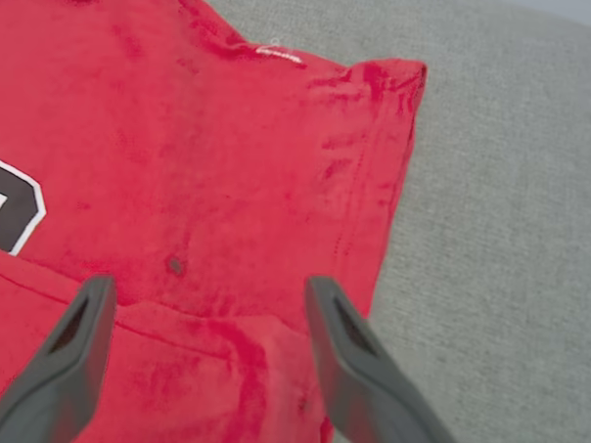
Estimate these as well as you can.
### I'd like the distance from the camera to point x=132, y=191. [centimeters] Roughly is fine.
20

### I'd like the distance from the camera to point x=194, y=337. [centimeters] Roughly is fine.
17

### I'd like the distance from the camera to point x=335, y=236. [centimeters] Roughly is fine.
21

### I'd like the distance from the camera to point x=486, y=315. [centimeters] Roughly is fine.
21

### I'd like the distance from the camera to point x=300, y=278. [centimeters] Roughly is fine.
20

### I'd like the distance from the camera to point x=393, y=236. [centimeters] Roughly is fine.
22

